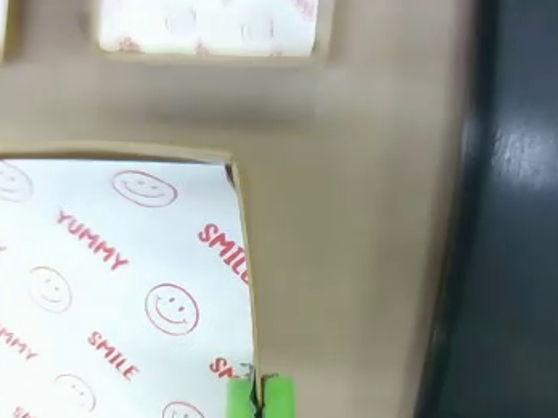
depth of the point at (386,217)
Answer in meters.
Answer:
0.33 m.
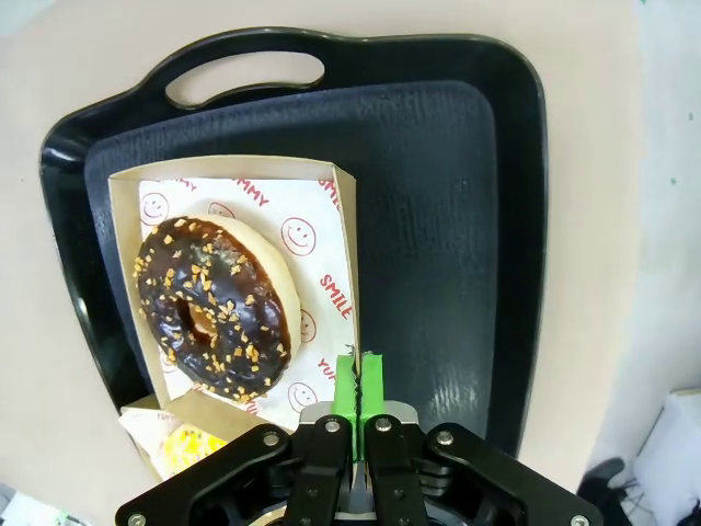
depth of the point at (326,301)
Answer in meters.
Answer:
0.17 m.
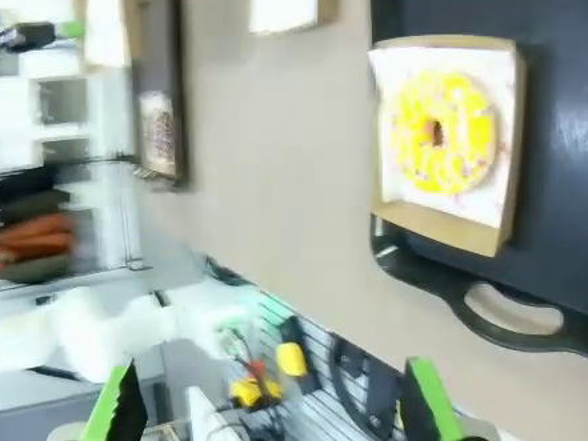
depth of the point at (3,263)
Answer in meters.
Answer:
3.54 m.
